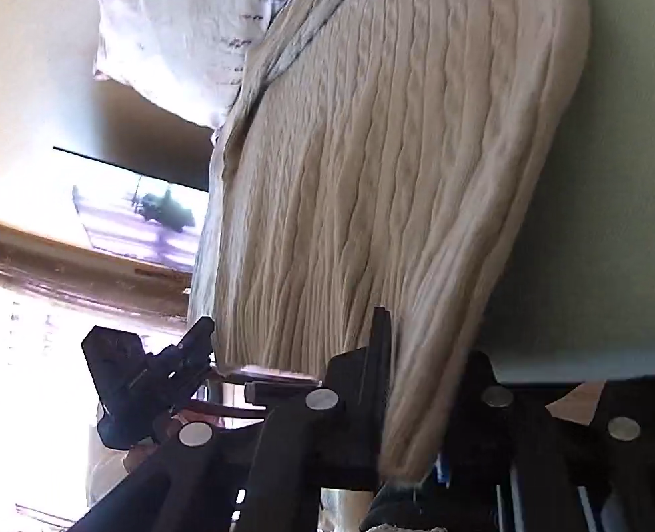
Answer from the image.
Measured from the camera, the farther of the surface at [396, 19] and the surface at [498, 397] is the surface at [396, 19].
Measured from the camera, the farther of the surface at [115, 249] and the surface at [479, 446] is the surface at [115, 249].
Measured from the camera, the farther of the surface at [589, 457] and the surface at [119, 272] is the surface at [119, 272].
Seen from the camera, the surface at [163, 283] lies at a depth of 313.4 cm.
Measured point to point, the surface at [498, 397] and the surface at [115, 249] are 330.9 cm apart.
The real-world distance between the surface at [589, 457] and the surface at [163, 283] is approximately 337.4 cm.
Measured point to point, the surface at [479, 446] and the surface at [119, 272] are 351.1 cm apart.
